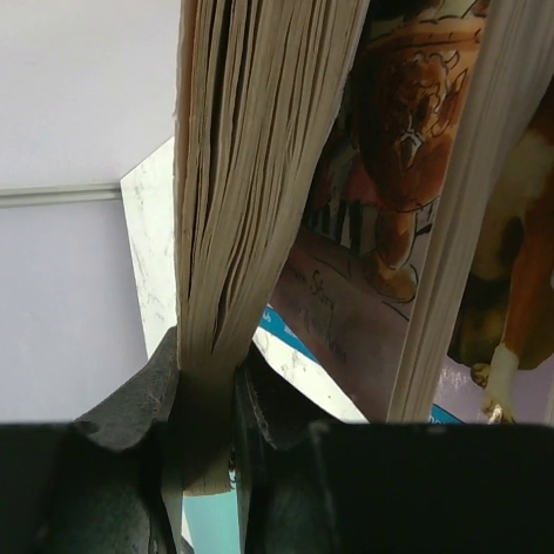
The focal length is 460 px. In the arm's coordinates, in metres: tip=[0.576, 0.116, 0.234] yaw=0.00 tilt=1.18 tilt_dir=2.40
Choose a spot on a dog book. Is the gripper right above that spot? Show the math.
Dog book: at (404, 120)
Spot straight below the gripper: (280, 324)
Error right in the image: about 0.056 m
Error up in the image: about 0.062 m
Image right, in the arm's axes = (cos(yaw), sin(yaw)) = (cos(0.00), sin(0.00)) = (1.000, 0.000)
Image up, in the arm's axes = (-sin(yaw), cos(yaw)) = (0.000, 1.000)
Move = error right * image right + error up * image up = 0.056 * (1.000, 0.000) + 0.062 * (0.000, 1.000) = (0.056, 0.062) m
New position = tip + move = (0.576, 0.116) + (0.056, 0.062) = (0.632, 0.178) m
Distance to move = sqrt(0.056^2 + 0.062^2) = 0.084 m
Lined up (within 0.02 m)? 0.084 >= 0.02, so no
